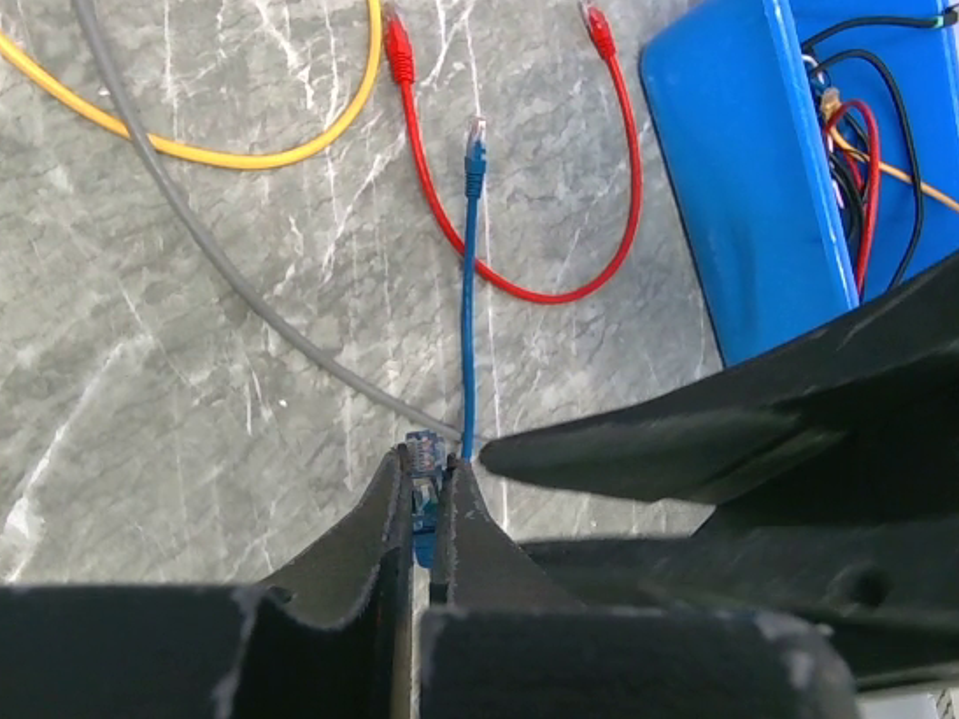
Measured left/right from the fingertips, the red plug at (x=397, y=42) sits 3 cm left.
The gripper's remaining advance to be level with the red plug at (x=397, y=42) is 31 cm.
